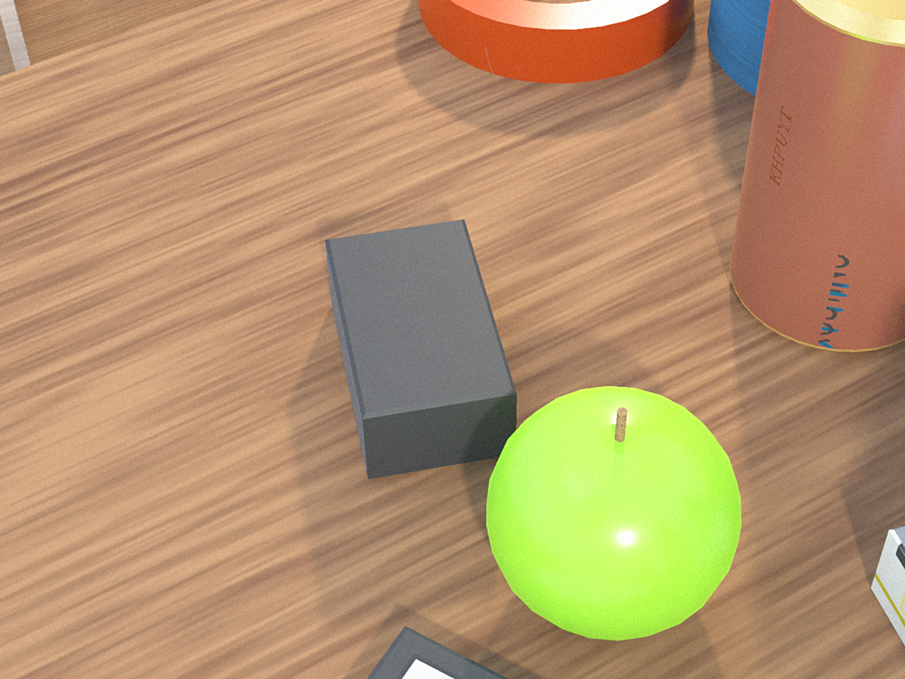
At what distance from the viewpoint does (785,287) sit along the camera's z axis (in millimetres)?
470

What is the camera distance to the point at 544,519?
15.01 inches

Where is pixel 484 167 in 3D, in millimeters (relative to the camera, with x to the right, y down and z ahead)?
(11, -59, 545)

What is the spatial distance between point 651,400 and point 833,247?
0.289 ft

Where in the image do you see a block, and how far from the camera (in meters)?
(420, 348), 0.448 meters

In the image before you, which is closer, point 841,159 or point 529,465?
point 529,465

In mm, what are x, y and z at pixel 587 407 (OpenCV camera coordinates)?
(34, 17, 395)

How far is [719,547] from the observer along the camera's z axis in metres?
0.386

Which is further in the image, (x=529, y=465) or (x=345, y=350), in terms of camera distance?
(x=345, y=350)

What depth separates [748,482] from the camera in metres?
0.451

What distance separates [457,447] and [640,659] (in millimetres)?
80

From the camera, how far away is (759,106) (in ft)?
1.468

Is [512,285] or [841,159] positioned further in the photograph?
[512,285]

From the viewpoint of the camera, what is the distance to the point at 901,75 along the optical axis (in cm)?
40.2

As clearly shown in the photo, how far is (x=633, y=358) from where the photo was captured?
48.4 cm

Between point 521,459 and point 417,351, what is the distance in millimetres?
67

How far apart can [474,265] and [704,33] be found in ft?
0.585

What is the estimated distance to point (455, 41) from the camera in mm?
583
